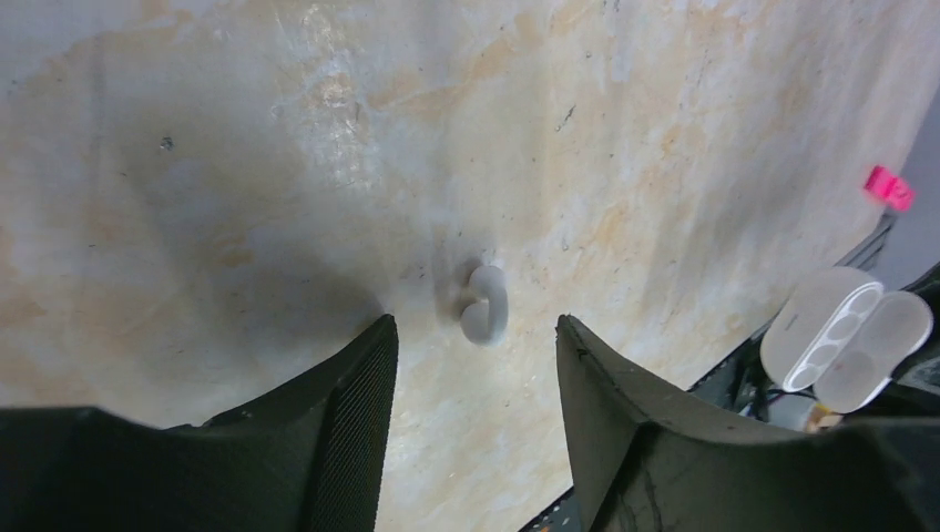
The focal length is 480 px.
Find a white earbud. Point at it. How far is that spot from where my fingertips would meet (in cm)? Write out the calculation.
Where the fingertips would meet: at (477, 328), depth ≈ 14.9 cm
White earbud: at (486, 306), depth ≈ 16.9 cm
Forward = object depth - fingertip depth = 16.9 - 14.9 = 2.0 cm
Right of the fingertips ≈ 0.3 cm
Down from the fingertips ≈ -0.5 cm
Straight-line distance = sqrt(forward^2 + right^2 + down^2) = sqrt(2.0^2 + 0.3^2 + (-0.5)^2) = 2.1 cm
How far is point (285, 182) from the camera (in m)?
0.115
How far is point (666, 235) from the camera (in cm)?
24.8
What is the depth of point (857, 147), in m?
0.406
